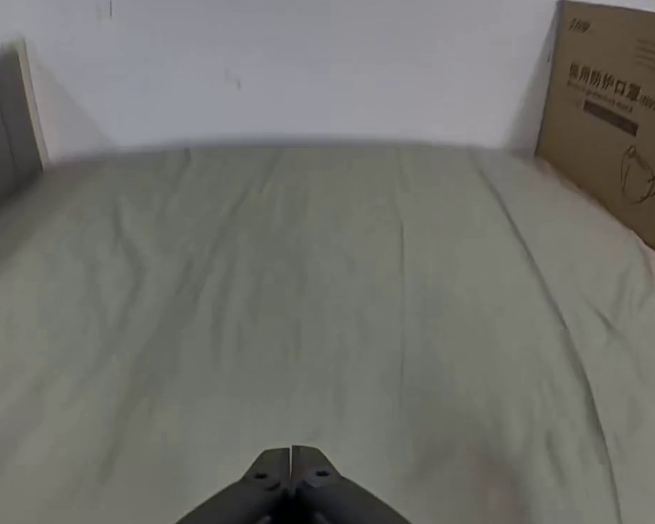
In this photo, of the spot at pixel (547, 350) and the spot at pixel (383, 30), the more distant one is the spot at pixel (383, 30).
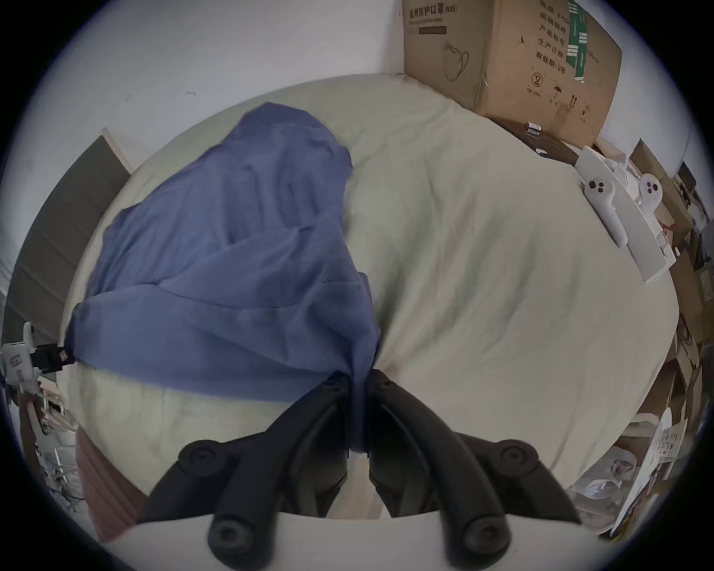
In this photo, of the spot at pixel (247, 419) and the spot at pixel (380, 208), the more distant one is the spot at pixel (380, 208).
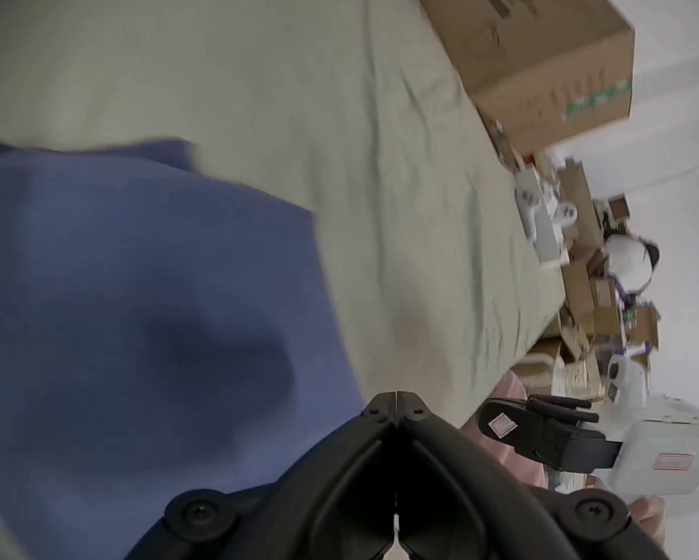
In this photo, of the spot at pixel (252, 214) and the spot at pixel (230, 330), the more distant one is the spot at pixel (252, 214).
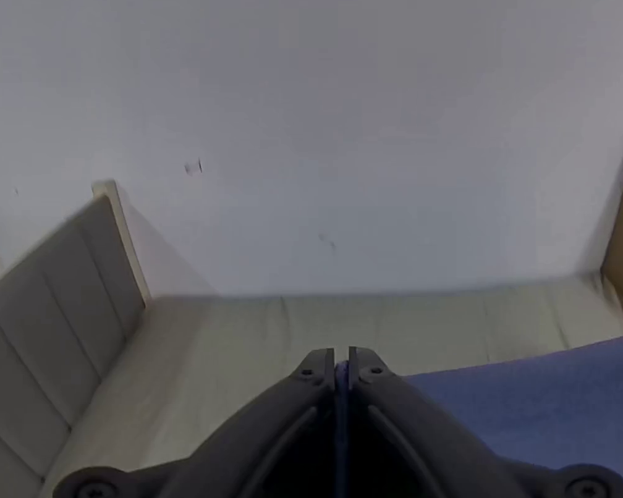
In this photo, of the spot at pixel (587, 284) and the spot at pixel (115, 390), the more distant one is the spot at pixel (587, 284).
